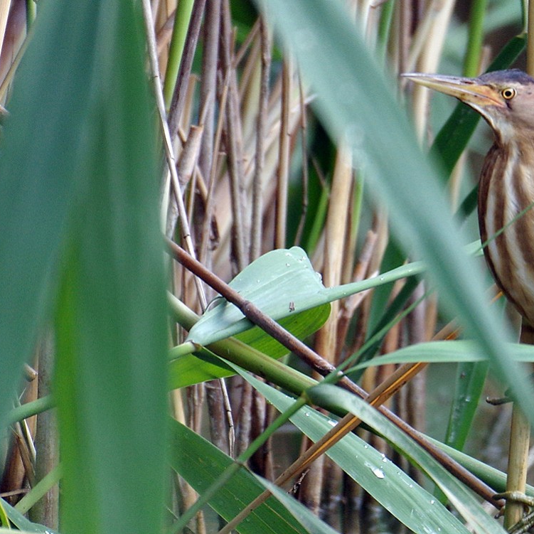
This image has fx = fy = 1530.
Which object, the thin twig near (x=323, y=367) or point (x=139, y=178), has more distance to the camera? the thin twig near (x=323, y=367)
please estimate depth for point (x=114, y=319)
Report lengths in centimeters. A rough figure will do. 59 cm
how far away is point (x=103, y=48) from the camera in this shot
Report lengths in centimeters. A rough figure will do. 59 cm
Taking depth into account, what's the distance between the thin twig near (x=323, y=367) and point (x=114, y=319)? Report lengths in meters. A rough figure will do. 0.20 m
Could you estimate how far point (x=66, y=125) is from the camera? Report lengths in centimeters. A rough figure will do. 59 cm
